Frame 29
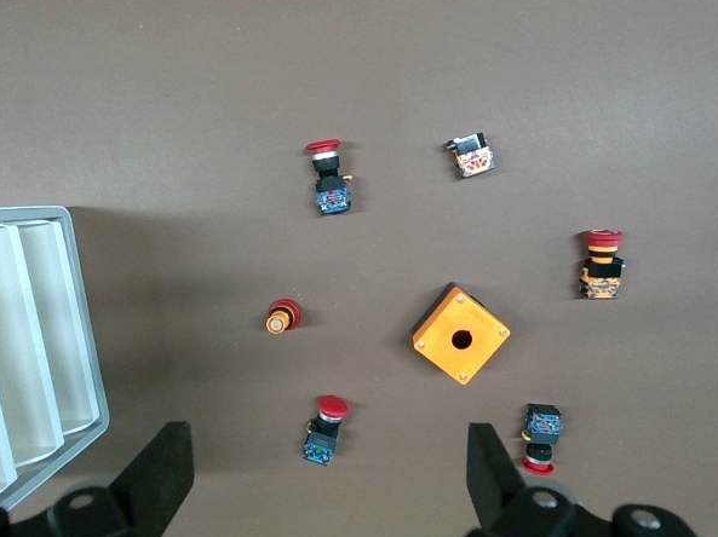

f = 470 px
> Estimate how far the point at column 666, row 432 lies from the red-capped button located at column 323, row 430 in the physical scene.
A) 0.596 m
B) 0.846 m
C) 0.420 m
C
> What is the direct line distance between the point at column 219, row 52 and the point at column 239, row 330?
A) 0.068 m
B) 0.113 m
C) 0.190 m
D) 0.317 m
D
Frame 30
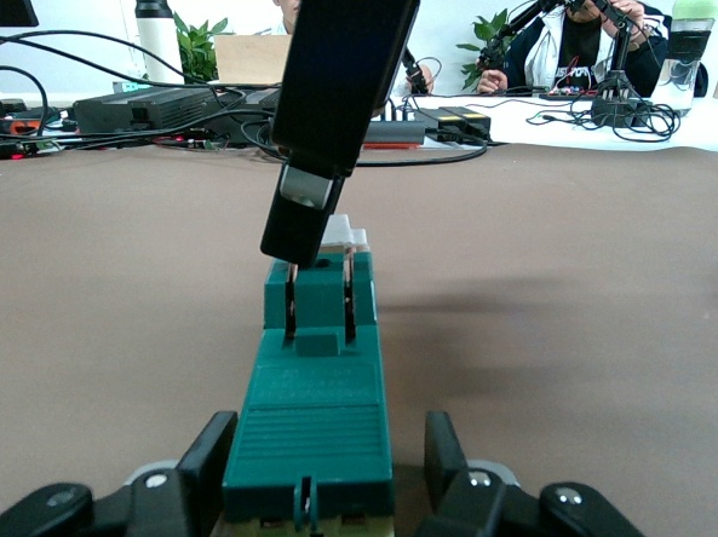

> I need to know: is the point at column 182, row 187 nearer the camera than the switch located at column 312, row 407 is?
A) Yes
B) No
B
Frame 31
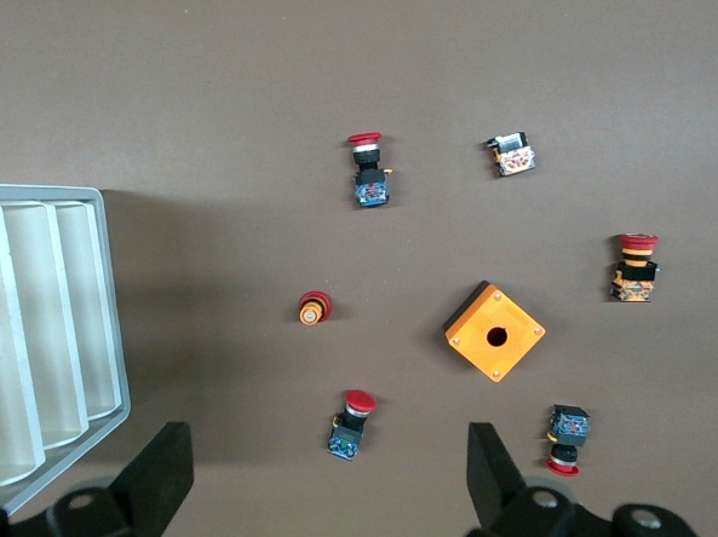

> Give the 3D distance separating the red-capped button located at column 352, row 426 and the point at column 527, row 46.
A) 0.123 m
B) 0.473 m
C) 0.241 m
B
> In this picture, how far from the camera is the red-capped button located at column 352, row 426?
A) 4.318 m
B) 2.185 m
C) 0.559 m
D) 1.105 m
C
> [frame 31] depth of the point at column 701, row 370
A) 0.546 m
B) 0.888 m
A
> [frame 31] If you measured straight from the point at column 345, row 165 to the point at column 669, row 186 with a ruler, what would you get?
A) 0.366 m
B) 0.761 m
A
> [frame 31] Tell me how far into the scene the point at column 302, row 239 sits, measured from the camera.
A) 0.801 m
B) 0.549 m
B
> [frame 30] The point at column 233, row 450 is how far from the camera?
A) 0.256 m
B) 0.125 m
B
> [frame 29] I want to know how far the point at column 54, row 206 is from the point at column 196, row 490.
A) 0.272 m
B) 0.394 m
B
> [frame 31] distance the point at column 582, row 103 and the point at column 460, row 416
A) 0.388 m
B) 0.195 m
A
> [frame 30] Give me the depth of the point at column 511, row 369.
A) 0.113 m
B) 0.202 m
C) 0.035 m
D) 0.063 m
B
